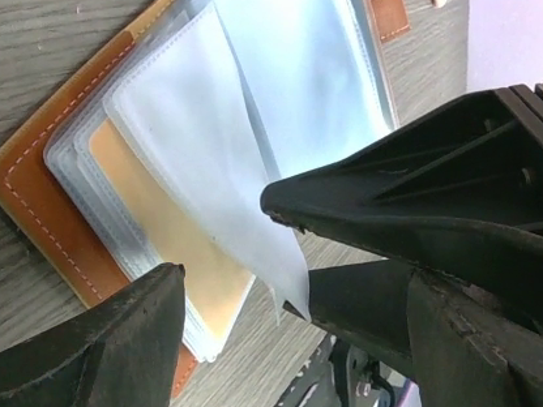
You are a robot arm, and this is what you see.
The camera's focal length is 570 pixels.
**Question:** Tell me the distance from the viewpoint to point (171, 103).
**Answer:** about 16.1 centimetres

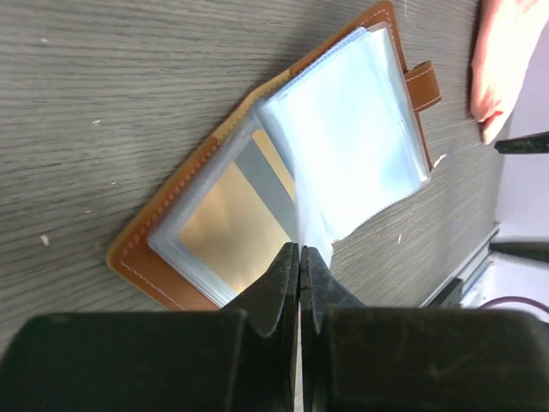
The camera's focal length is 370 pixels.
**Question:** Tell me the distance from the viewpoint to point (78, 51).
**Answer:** about 10.7 centimetres

